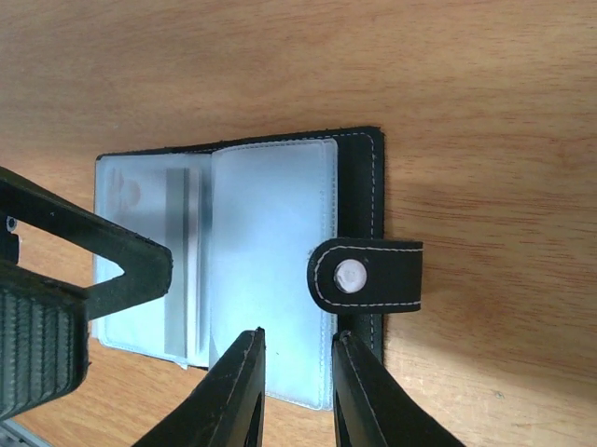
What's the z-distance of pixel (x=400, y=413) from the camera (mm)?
56 mm, roughly.

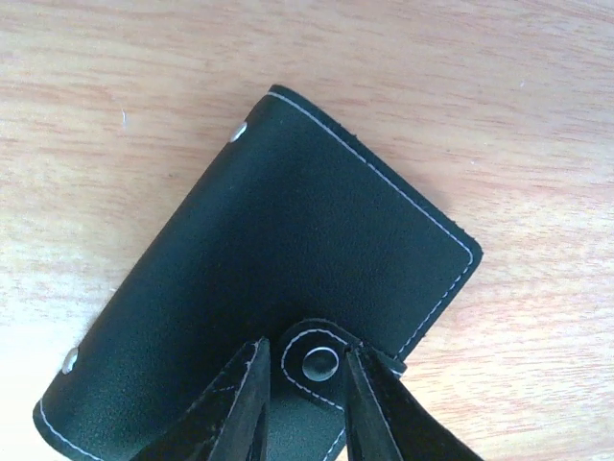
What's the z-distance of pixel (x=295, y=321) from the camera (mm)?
97 mm, roughly.

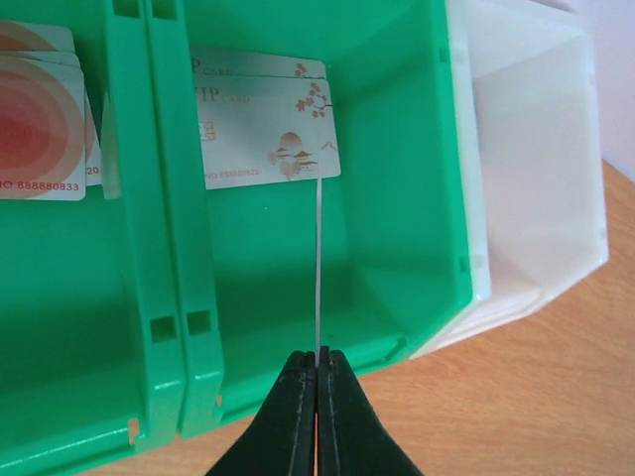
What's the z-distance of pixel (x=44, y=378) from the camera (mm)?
156 mm, roughly.

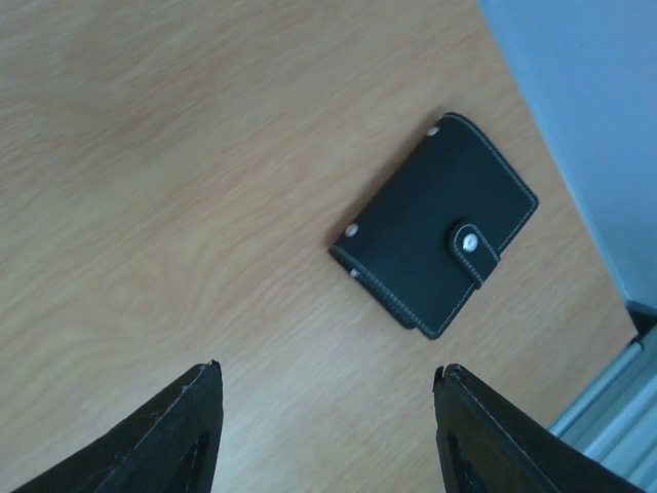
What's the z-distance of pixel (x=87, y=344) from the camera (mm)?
186 mm, roughly.

